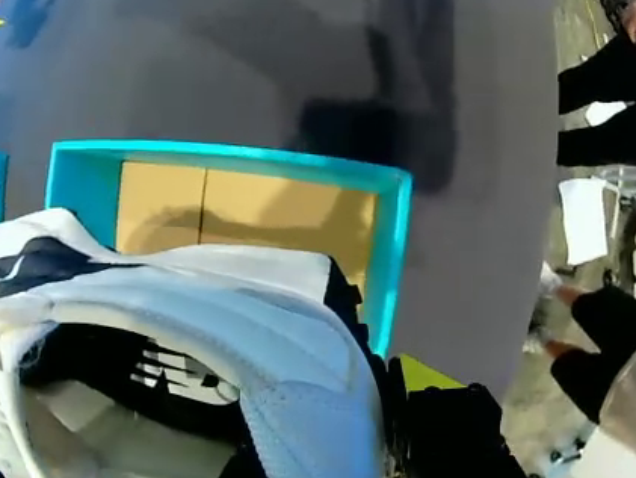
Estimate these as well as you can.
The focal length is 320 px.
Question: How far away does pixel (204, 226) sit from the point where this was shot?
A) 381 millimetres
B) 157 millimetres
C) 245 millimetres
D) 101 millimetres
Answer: A

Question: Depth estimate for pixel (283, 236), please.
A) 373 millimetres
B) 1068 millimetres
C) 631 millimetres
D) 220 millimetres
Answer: A

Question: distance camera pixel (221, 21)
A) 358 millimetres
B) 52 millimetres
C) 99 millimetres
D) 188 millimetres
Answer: A

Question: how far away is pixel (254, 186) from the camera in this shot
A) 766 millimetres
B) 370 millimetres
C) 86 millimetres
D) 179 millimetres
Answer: B

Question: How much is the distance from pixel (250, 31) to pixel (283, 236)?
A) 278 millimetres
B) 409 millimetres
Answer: A

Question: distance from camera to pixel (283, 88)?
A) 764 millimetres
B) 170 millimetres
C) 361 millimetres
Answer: C

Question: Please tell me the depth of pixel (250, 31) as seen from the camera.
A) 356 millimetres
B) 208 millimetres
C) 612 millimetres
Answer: A

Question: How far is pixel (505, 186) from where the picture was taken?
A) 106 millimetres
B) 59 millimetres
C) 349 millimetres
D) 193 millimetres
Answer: C

